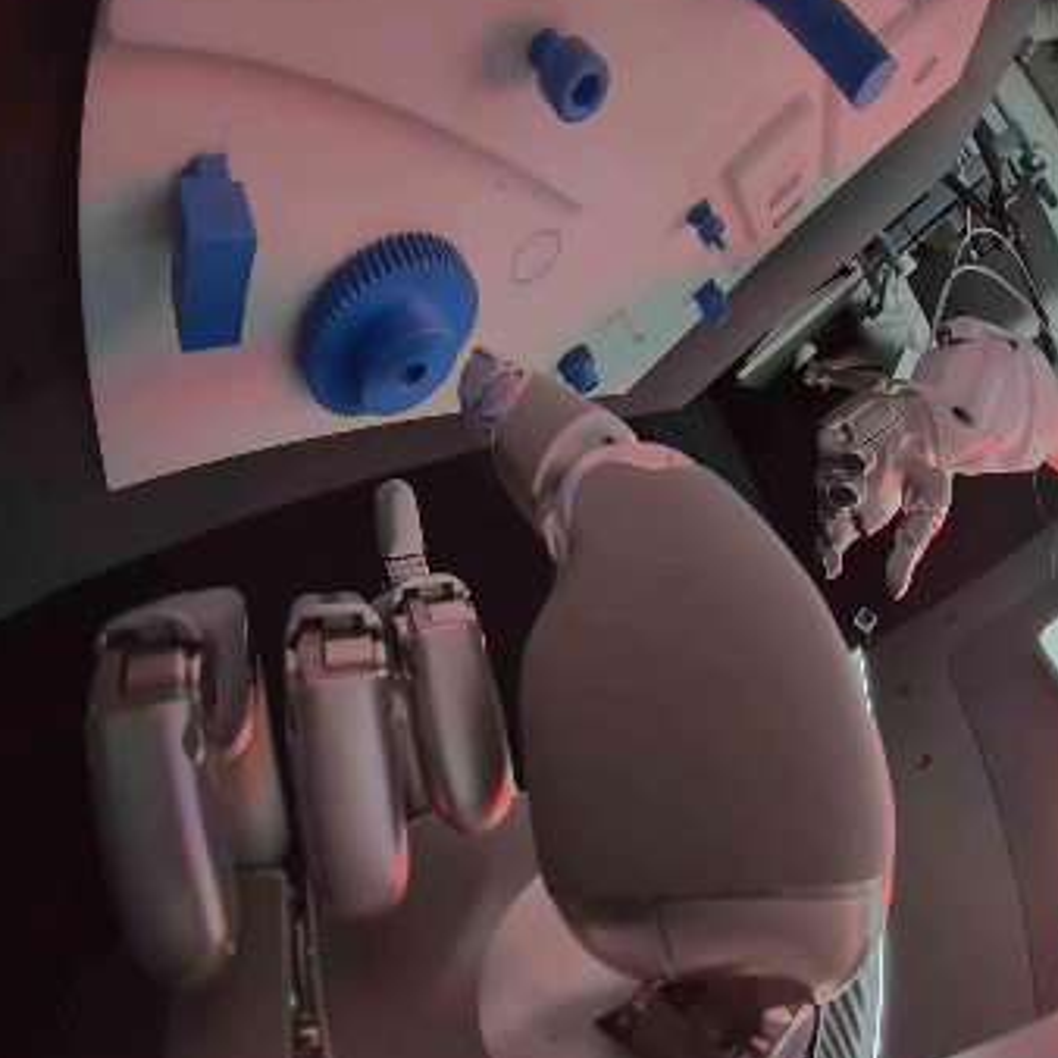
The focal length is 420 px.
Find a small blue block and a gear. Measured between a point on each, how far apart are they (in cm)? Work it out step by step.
Small blue block: at (214, 251), depth ≈ 5.1 cm
Gear: at (389, 323), depth ≈ 10.9 cm
Offset in the image plane ≈ 1.8 cm
Depth offset = 10.9 − 5.1 = 5.8 cm
Total distance = √(offset in the image plane² + depth offset²) = √(1.8² + 5.8²) = 6.1 cm
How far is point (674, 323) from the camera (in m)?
0.303
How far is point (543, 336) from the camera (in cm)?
20.4
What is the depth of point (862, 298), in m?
1.294
